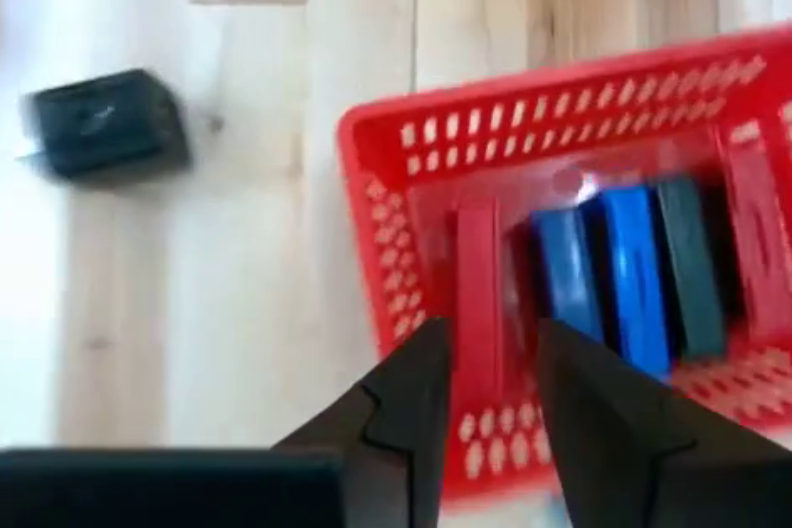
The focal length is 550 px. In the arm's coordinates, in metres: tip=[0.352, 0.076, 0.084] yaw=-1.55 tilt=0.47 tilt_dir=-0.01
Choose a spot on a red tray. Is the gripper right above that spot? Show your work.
Red tray: at (409, 177)
Spot straight below the gripper: (474, 329)
Offset right in the picture: about -0.021 m
Offset up in the picture: about 0.052 m
Picture right, in the arm's axes = (cos(yaw), sin(yaw)) = (cos(-1.55), sin(-1.55)) = (0.021, -1.000)
Picture up, in the arm's axes = (-sin(yaw), cos(yaw)) = (1.000, 0.021)
Move = offset right * picture right + offset up * picture up = -0.021 * (0.021, -1.000) + 0.052 * (1.000, 0.021) = (0.052, 0.022) m
Target = tip + move = (0.352, 0.076) + (0.052, 0.022) = (0.404, 0.098) m
Distance to move = sqrt(0.052^2 + 0.022^2) = 0.056 m
Lined up (within 0.02 m)? 0.056 >= 0.02, so no
